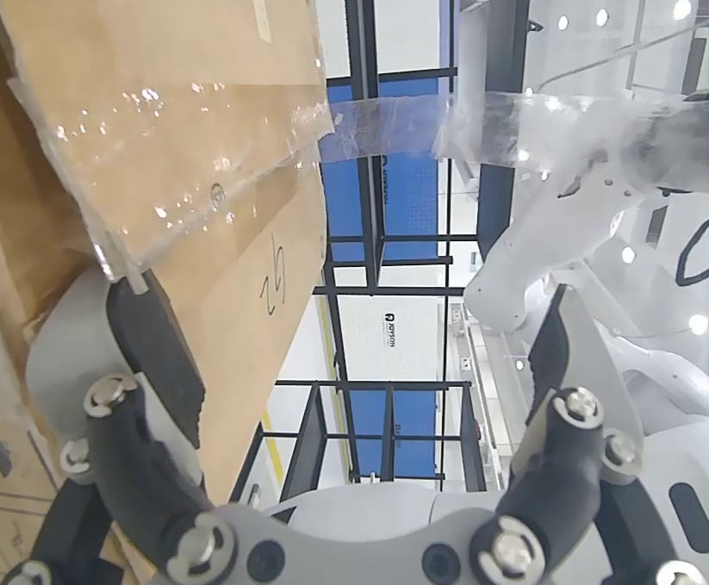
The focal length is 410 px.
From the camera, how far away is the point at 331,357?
3.781 m

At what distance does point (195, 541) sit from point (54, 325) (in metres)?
0.050

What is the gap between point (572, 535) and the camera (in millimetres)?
63

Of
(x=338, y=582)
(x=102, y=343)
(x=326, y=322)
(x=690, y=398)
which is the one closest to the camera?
(x=338, y=582)

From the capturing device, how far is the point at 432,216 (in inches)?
126.49

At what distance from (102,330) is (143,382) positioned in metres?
0.013

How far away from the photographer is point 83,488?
76 millimetres

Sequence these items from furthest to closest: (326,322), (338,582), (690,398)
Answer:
(326,322), (690,398), (338,582)

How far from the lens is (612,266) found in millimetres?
5220

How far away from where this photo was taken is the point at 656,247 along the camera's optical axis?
460.4 cm

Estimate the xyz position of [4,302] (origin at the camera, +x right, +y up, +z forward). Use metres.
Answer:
(-0.069, -0.002, 0.079)

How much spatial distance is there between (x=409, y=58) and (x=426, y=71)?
0.499 ft

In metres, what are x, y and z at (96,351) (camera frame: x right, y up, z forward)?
(-0.050, -0.011, 0.079)

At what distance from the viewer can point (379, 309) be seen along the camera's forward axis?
3.478m

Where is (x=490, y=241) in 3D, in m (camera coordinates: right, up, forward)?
(0.387, 0.144, 1.164)

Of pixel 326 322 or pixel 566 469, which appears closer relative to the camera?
pixel 566 469

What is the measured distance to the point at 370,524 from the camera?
37.6 centimetres

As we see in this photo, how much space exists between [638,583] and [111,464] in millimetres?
86

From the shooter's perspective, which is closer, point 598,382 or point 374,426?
point 598,382

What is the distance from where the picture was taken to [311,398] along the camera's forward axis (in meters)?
1.782

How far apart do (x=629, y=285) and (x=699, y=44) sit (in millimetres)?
2707

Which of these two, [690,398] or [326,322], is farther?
[326,322]

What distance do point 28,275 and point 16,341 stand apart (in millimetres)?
13
